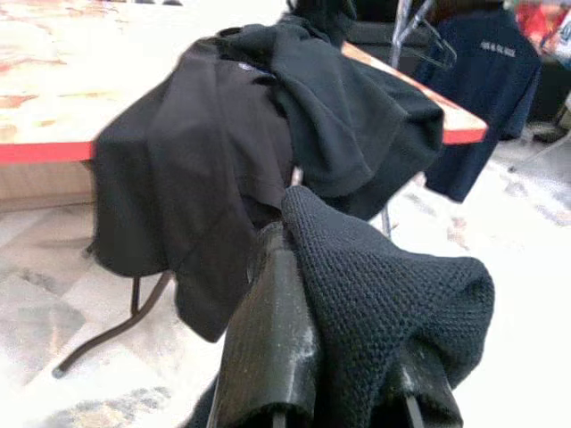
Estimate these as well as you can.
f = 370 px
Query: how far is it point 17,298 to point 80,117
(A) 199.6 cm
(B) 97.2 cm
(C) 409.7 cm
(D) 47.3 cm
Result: B
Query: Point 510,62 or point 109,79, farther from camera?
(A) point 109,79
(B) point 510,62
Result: B
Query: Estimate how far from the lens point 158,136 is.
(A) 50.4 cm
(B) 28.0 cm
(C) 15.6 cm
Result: B
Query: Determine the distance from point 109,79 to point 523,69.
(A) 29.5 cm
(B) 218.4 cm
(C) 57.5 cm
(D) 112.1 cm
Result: D
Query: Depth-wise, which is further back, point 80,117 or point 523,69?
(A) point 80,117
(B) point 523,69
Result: B
